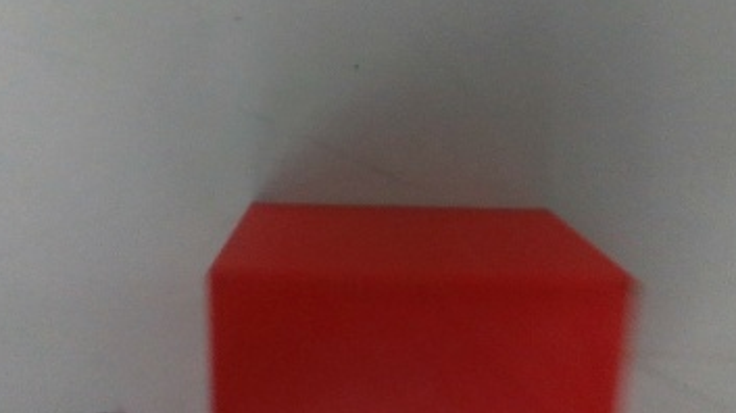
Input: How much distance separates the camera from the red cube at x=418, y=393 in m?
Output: about 0.11 meters
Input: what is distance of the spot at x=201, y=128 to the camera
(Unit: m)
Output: about 0.15 meters
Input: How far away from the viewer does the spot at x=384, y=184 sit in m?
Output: about 0.15 meters
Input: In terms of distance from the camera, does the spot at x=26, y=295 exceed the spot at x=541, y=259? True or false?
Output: true
